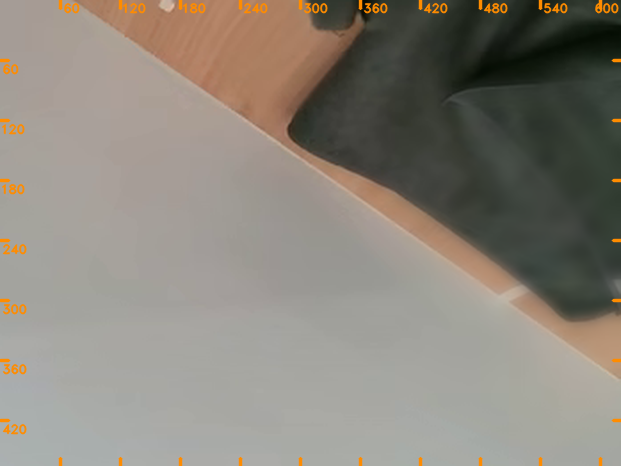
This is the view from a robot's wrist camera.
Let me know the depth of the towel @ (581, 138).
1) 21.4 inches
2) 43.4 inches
1)
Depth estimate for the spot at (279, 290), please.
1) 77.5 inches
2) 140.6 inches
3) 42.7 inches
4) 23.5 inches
4)
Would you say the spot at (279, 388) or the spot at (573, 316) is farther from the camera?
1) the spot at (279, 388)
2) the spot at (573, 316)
2)
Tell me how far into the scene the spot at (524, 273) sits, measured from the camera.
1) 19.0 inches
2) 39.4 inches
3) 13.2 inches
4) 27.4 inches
4)
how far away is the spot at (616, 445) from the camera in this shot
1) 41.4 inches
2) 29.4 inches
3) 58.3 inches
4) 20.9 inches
2)
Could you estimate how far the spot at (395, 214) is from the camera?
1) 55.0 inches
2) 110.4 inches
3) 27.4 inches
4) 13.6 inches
3)
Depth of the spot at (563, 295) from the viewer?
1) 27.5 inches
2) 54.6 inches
1)
